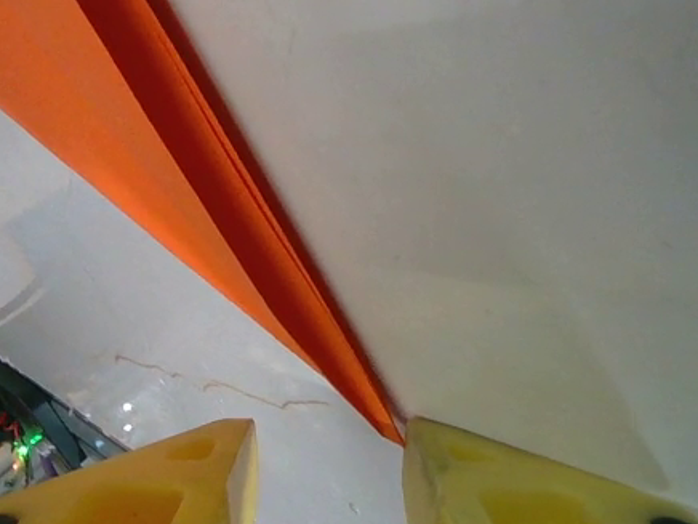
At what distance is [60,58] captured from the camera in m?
0.090

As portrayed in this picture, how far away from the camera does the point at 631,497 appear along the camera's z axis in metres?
0.070

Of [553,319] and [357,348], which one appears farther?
[357,348]

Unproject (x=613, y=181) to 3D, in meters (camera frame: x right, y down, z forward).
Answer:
(0.021, -0.006, 0.050)

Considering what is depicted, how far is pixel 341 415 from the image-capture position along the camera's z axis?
0.107m

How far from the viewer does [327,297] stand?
87 millimetres

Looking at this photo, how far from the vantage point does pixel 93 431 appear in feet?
0.931

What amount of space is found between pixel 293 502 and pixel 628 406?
0.107 m

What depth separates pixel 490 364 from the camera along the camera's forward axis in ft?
0.241

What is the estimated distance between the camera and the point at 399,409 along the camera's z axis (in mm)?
93

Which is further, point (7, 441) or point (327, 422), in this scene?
point (7, 441)

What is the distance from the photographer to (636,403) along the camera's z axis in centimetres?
6.3

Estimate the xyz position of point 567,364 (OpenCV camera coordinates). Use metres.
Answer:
(0.022, 0.010, 0.066)

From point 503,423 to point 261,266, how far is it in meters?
0.038

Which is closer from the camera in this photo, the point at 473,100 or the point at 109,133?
the point at 473,100

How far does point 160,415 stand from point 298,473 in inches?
2.57
